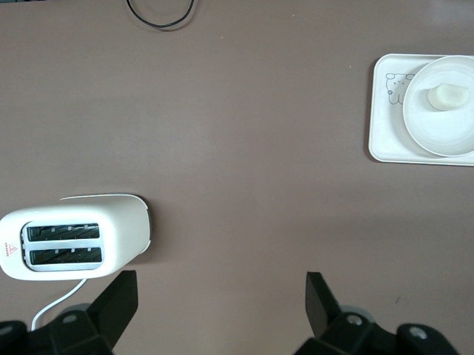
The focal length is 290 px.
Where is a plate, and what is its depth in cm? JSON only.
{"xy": [443, 132], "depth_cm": 58.9}
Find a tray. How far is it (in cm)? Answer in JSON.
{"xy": [392, 144], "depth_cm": 59.8}
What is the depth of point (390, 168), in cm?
60.4
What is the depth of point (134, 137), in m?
0.627
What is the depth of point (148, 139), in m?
0.625
